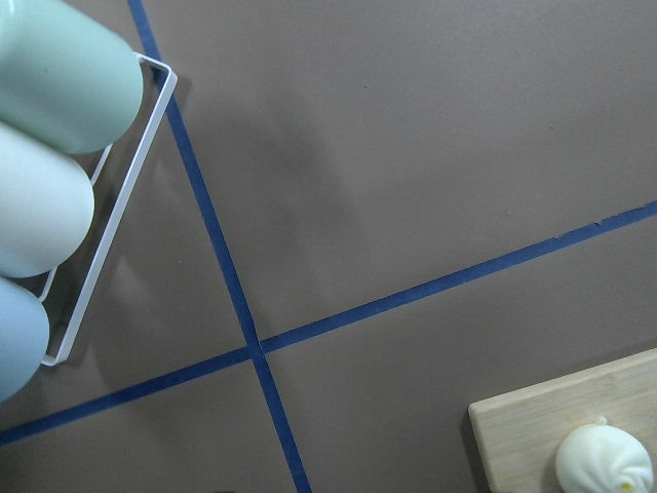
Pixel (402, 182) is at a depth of 36.0 centimetres.
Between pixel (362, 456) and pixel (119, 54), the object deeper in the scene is pixel (362, 456).
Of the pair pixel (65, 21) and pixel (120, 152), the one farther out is pixel (120, 152).
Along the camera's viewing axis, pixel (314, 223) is 35.9 centimetres out.
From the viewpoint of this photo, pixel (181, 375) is 35.5 centimetres away.
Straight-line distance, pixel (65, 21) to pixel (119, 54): 3.1 centimetres.
